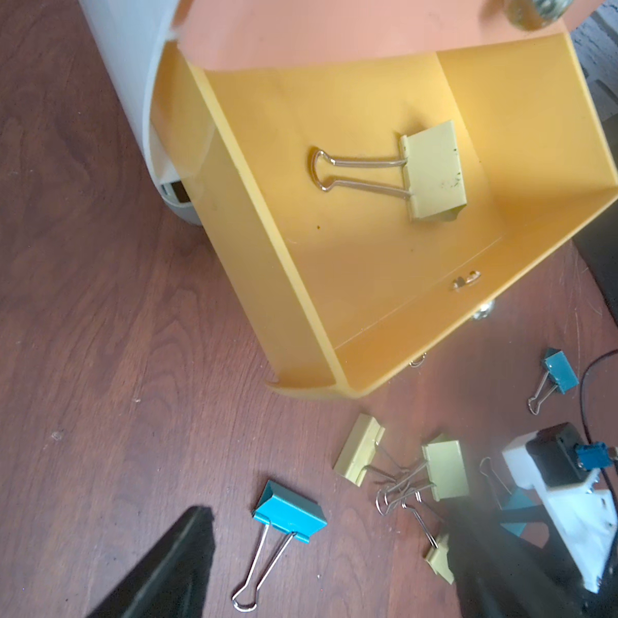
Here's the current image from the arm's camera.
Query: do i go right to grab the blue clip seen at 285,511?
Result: No.
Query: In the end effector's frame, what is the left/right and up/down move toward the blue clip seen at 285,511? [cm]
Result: Move the gripper 3.6 centimetres left and 14.7 centimetres down.
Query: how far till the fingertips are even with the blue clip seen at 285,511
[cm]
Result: Estimated 10.5 centimetres.
